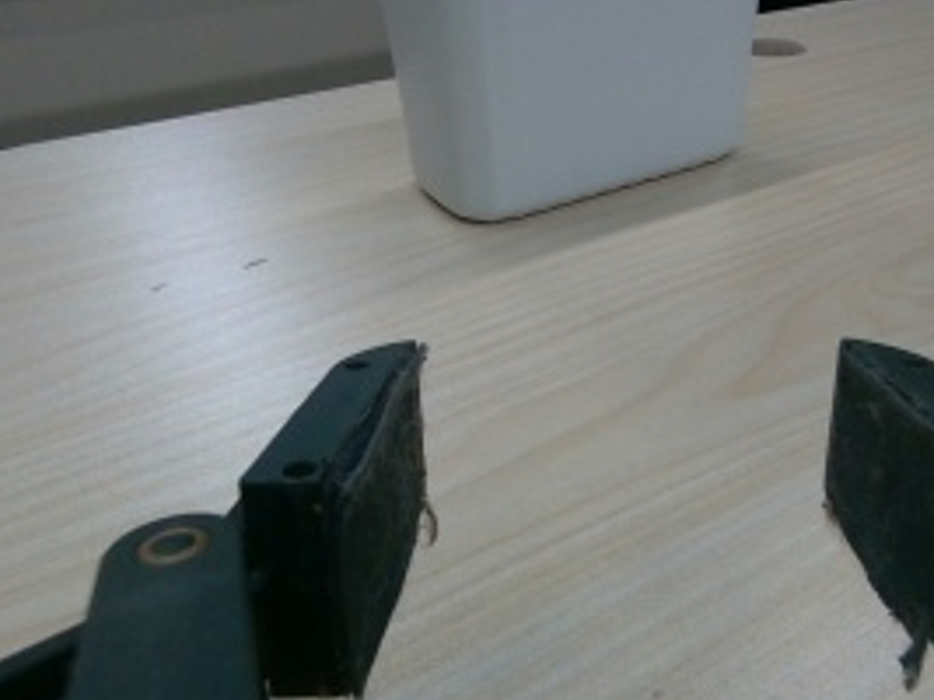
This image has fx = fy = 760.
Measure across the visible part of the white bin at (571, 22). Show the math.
Physical size ~ 14.2 cm
Opposite edges: (397, 70), (746, 70)
Size in pixels = 746 - 397 = 349 px
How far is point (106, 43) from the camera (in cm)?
133.5
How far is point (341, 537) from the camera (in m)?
0.069
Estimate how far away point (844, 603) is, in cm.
15.0
